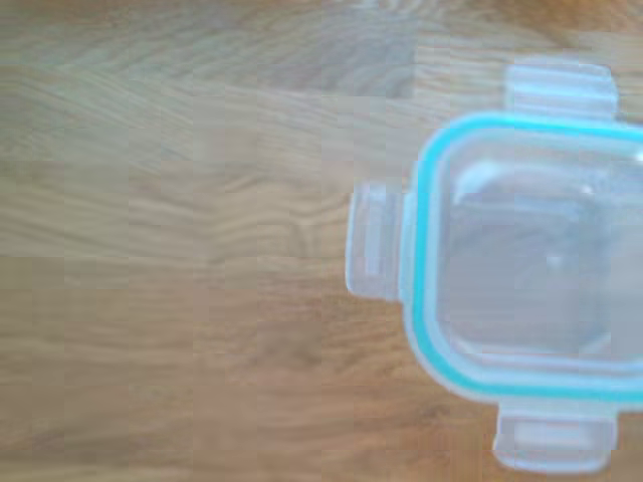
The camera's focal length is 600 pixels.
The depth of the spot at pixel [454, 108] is 32.9 centimetres.
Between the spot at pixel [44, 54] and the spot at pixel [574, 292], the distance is 30.2 centimetres.
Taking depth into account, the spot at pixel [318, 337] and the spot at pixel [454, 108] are 14.4 centimetres apart.
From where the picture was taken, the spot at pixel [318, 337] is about 30.4 centimetres away.
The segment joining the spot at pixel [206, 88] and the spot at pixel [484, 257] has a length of 17.2 centimetres.
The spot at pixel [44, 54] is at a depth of 31.6 centimetres.
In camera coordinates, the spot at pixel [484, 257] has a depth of 31.7 centimetres.
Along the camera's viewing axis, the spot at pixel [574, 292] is 31.6 centimetres out.
